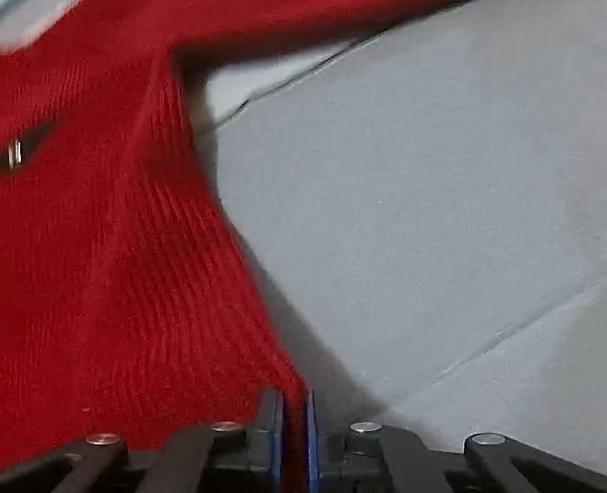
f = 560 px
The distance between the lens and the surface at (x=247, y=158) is 31.9 centimetres.
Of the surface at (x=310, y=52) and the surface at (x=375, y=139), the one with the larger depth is the surface at (x=310, y=52).
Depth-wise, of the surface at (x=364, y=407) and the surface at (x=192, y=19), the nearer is the surface at (x=364, y=407).
